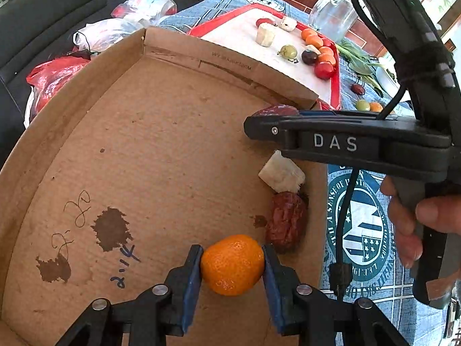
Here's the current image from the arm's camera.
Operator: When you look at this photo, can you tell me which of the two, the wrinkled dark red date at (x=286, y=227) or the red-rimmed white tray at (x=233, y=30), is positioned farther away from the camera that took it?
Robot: red-rimmed white tray
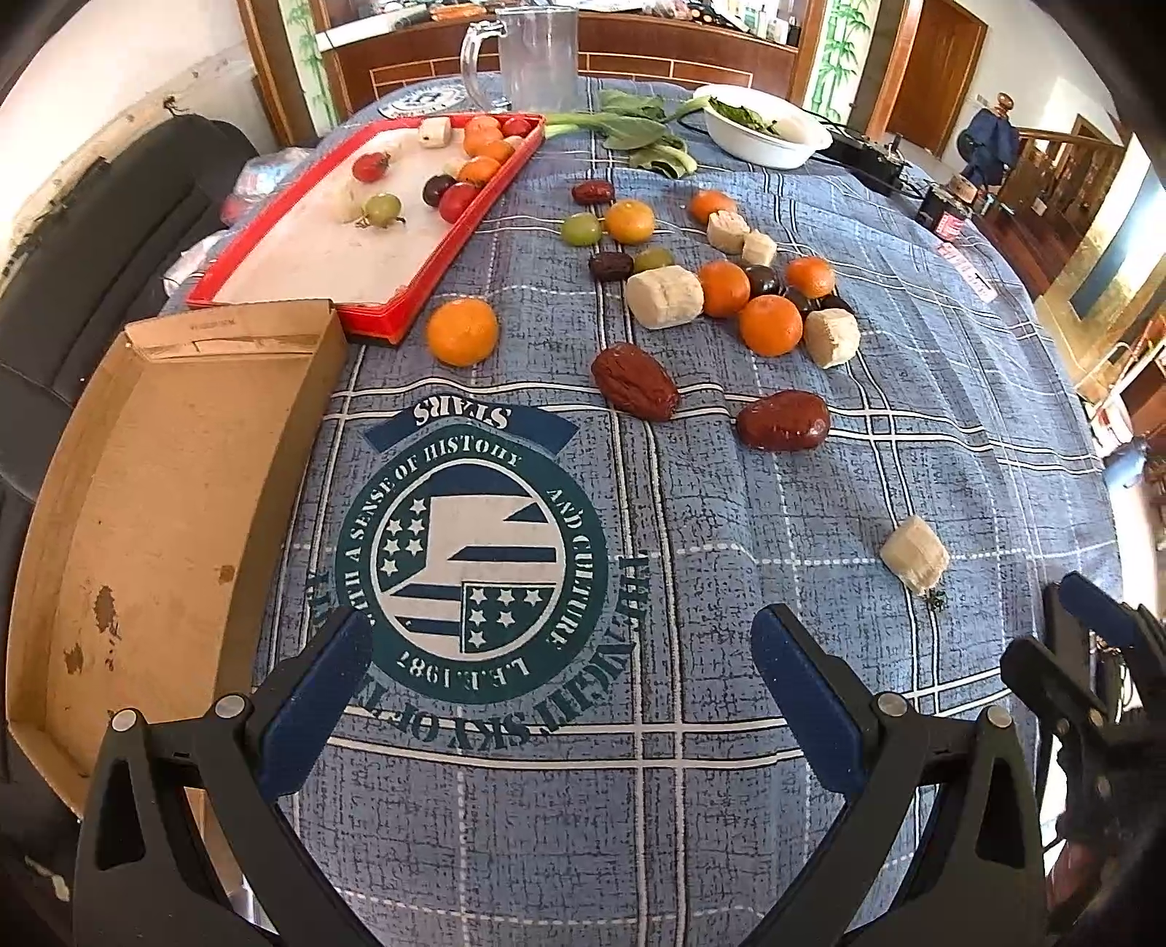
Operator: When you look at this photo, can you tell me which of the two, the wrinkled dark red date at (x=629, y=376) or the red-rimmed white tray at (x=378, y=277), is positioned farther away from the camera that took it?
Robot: red-rimmed white tray
